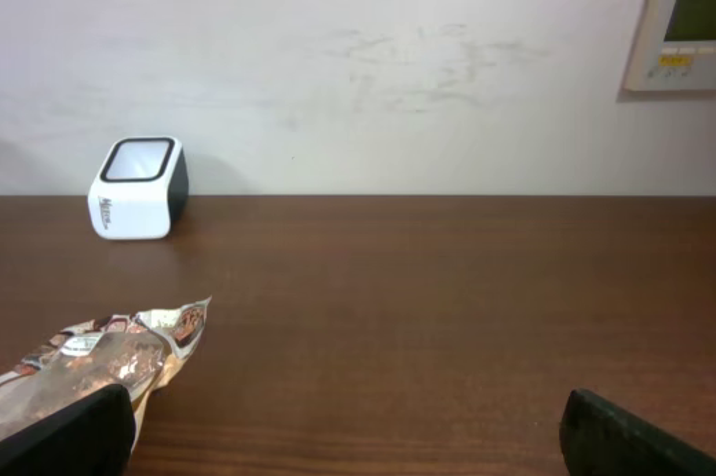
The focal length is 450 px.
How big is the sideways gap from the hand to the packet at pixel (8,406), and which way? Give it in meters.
left: 0.20

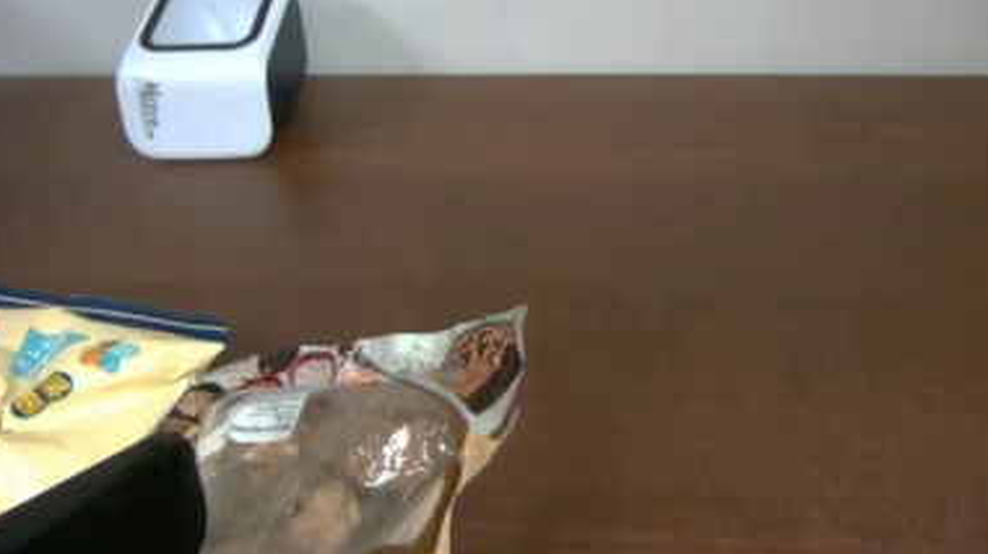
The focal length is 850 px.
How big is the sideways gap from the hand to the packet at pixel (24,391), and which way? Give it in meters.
left: 0.21

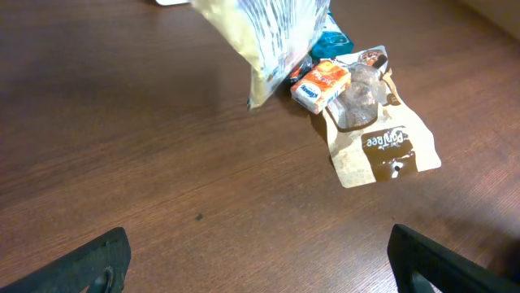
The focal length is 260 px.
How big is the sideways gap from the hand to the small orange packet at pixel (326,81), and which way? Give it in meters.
right: 0.09

